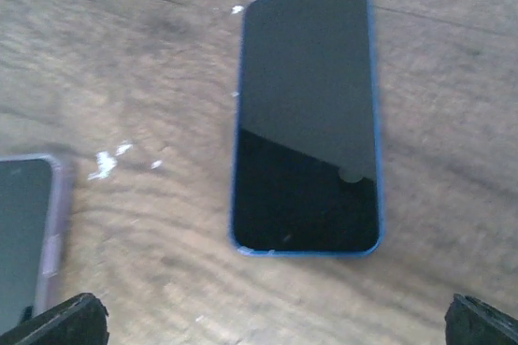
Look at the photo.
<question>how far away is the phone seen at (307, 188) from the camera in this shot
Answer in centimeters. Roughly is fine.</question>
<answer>About 17 cm.</answer>
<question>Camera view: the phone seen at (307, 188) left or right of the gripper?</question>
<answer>Right.</answer>
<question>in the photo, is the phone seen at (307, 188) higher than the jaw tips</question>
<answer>Yes.</answer>
